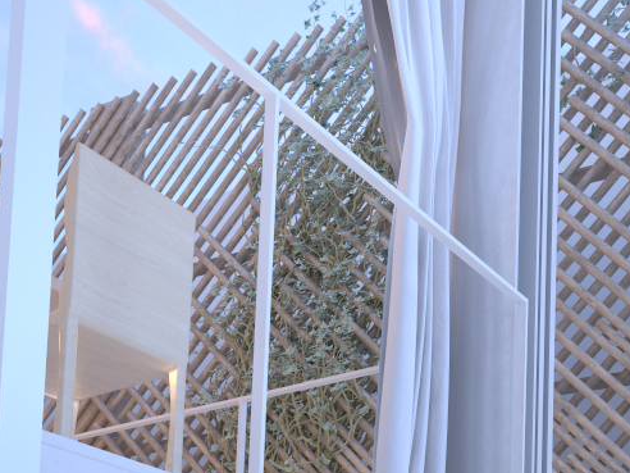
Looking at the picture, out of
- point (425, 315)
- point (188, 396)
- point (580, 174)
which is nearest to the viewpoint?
point (425, 315)

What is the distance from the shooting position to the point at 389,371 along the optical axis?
5.78 feet

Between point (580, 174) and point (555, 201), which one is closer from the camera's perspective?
point (555, 201)

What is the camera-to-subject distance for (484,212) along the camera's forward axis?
2030 millimetres

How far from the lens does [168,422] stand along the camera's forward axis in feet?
15.5

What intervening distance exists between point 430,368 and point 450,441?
0.46 ft

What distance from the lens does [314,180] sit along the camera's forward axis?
4.57 m

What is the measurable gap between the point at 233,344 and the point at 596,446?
166 centimetres

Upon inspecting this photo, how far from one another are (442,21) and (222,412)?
250 centimetres

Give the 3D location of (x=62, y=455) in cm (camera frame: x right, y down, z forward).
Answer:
(-25, 20, 104)

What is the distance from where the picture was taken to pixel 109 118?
5.68 metres

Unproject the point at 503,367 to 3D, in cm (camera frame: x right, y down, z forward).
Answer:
(32, 21, 187)

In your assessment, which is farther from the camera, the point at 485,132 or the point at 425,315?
the point at 485,132

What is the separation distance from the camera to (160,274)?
144cm

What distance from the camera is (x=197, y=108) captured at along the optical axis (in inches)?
210

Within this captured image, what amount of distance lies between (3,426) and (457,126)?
5.99ft

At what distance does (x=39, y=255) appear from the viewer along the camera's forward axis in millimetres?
381

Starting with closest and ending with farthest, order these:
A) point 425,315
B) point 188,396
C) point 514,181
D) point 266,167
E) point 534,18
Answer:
point 266,167 → point 425,315 → point 514,181 → point 534,18 → point 188,396

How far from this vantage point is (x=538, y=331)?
6.48 ft

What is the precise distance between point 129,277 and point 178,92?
4117 millimetres

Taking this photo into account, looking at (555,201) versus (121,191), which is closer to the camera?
(121,191)

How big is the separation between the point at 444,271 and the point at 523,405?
28cm

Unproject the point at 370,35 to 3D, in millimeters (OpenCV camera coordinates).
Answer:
(113, -357, 2366)
